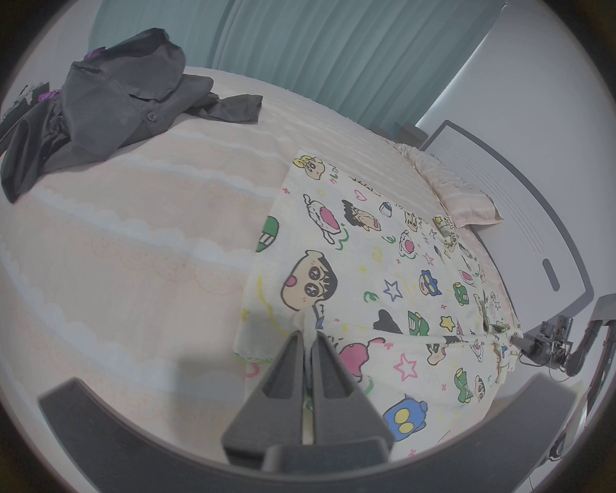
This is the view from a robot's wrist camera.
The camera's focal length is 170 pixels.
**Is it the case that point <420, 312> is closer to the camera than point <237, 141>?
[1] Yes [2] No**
1

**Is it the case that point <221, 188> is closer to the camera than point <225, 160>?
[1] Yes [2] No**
1

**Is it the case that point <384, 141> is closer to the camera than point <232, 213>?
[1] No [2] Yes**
1

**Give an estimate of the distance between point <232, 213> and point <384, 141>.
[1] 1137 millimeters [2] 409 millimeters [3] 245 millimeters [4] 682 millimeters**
1

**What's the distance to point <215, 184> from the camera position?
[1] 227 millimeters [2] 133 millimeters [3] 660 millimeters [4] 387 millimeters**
2

